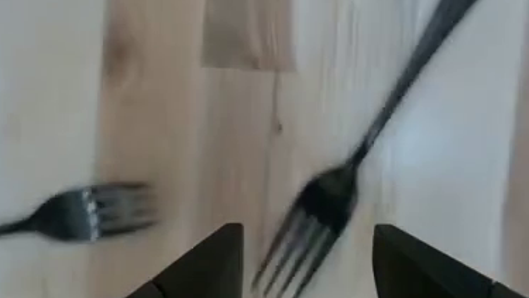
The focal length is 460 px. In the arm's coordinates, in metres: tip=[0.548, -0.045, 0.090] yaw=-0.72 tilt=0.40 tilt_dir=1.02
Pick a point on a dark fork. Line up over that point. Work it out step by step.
Dark fork: at (330, 197)
Going straight down, the gripper lands at: (303, 217)
Gap right in the picture ≈ 0.011 m
Gap up in the picture ≈ 0.008 m
Picture right, in the arm's axes = (cos(yaw), sin(yaw)) = (cos(-0.72), sin(-0.72)) = (0.752, -0.659)
Picture up, in the arm's axes = (-sin(yaw), cos(yaw)) = (0.659, 0.752)
Move = gap right · picture right + gap up · picture up = 0.011 · (0.752, -0.659) + 0.008 · (0.659, 0.752) = (0.014, -0.001) m
Target = tip + move = (0.548, -0.045) + (0.014, -0.001) = (0.562, -0.046) m
Distance to move = √(0.014² + (-0.001)²) = 0.014 m
Already lined up (within 0.02 m)? 0.014 < 0.02, so yes
